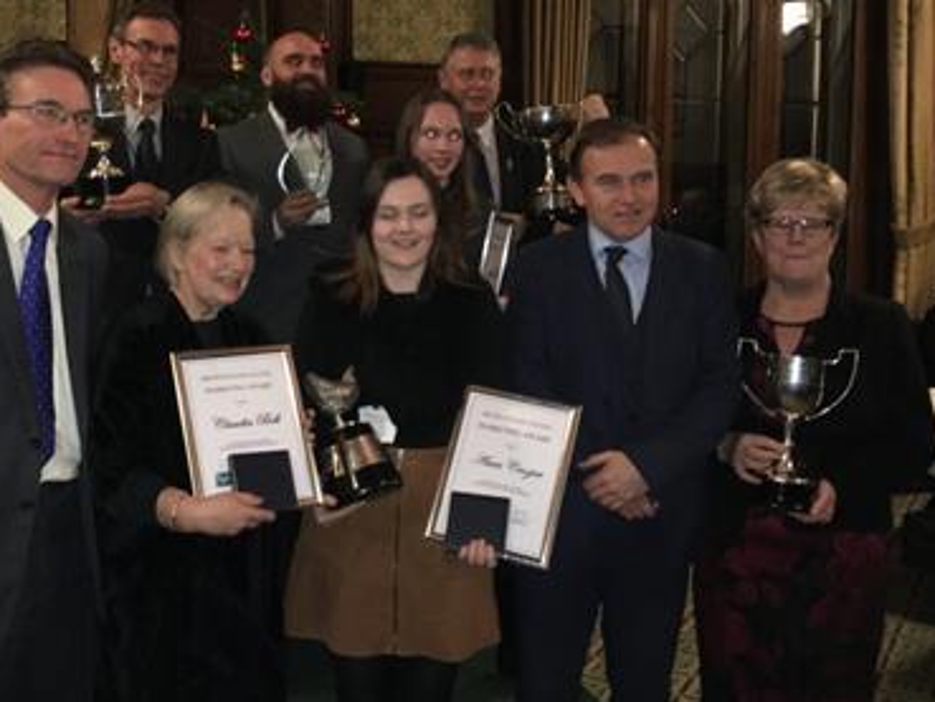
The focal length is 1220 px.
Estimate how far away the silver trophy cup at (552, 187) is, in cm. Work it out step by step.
Endpoints: (538, 104), (538, 217)
Physical size ≈ 33.6 cm
Size in the image = 217 - 104 = 113 px
Distance = focal length * physical size / size in the image = 1220 * 33.6 / 113 = 362.8 cm
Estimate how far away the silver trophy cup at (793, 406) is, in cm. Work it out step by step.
Endpoints: (799, 353), (799, 514)
Physical size ≈ 32.0 cm
Size in the image = 514 - 353 = 161 px
Distance = focal length * physical size / size in the image = 1220 * 32.0 / 161 = 242.5 cm
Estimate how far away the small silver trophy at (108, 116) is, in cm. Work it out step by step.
Endpoints: (111, 66), (91, 210)
Physical size ≈ 34.5 cm
Size in the image = sqrt((111 - 91)^2 + (210 - 66)^2) = 145 px
Distance = focal length * physical size / size in the image = 1220 * 34.5 / 145 = 290.3 cm
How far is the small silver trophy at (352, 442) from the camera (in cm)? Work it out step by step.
Endpoints: (314, 375), (343, 510)
Physical size ≈ 25.7 cm
Size in the image = sqrt((343 - 314)^2 + (510 - 375)^2) = 138 px
Distance = focal length * physical size / size in the image = 1220 * 25.7 / 138 = 227.2 cm
